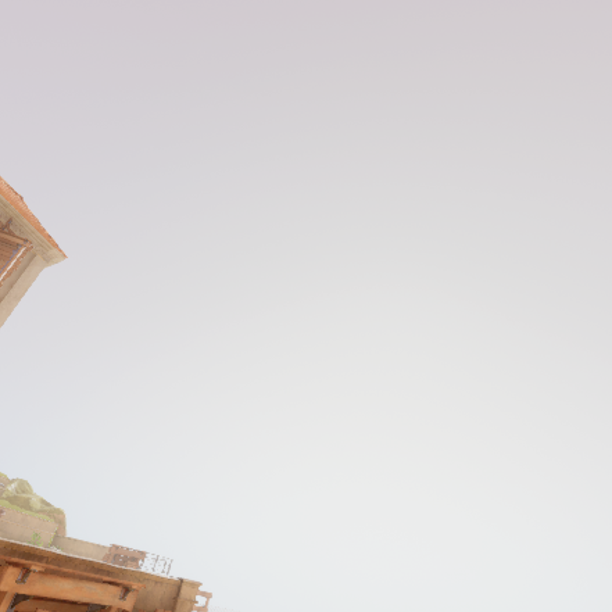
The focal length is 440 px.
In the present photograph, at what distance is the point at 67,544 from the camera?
33.1m

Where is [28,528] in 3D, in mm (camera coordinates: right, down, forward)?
(-15608, 12268, 27658)

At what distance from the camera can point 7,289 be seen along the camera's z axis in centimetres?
2084

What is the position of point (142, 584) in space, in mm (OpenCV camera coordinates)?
(-3199, 5440, 9674)

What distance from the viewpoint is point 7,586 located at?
808cm

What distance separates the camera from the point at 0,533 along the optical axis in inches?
1033

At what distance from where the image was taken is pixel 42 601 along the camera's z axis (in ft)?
28.9

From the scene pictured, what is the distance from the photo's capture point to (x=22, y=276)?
69.9 feet

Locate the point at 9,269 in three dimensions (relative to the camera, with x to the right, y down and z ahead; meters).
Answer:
(-12.55, -1.78, 19.66)

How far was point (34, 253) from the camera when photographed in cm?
2193

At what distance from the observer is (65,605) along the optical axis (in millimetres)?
9108

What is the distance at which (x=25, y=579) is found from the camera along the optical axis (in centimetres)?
827
